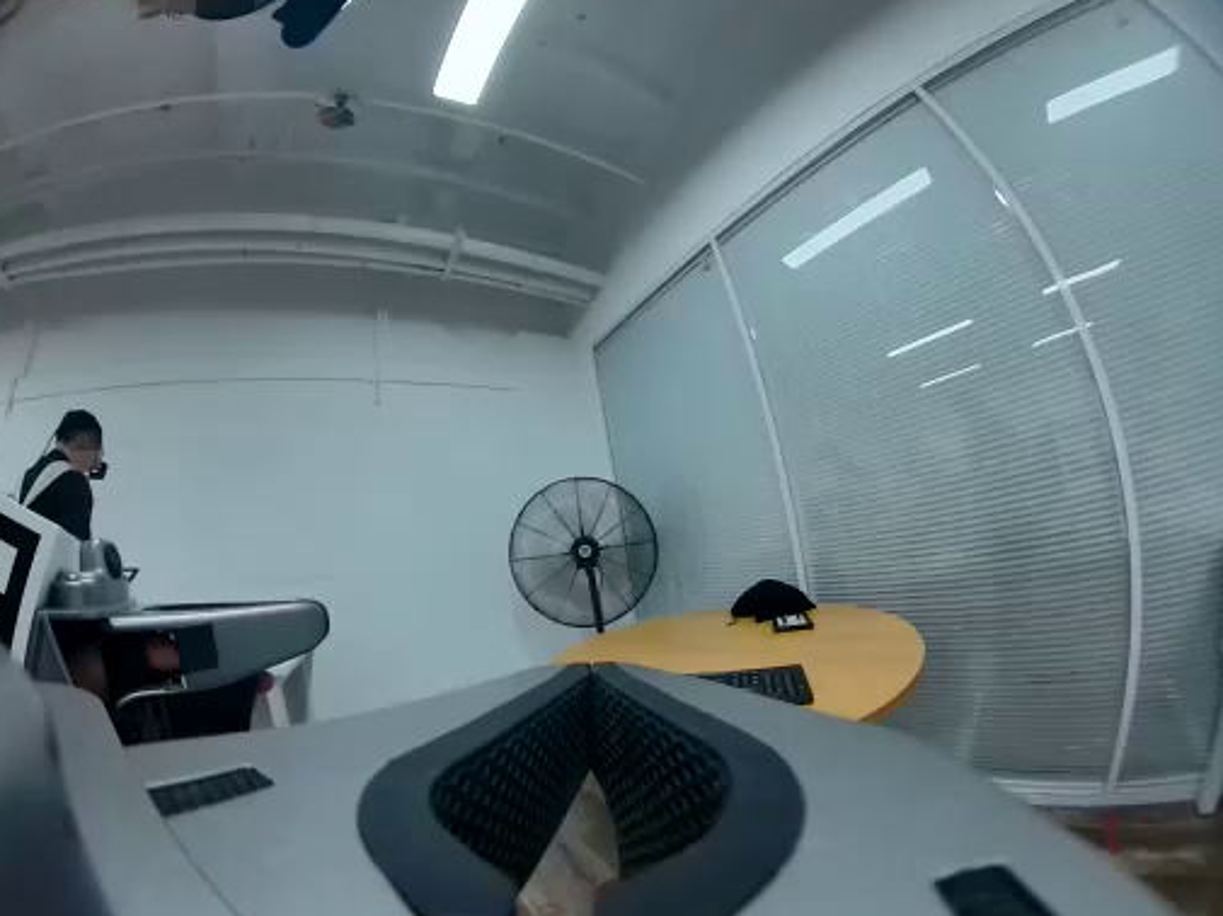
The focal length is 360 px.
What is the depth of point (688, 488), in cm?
177.1
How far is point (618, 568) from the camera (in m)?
1.869
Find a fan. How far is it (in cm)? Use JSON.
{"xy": [582, 541], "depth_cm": 184.3}
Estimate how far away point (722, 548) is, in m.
1.600
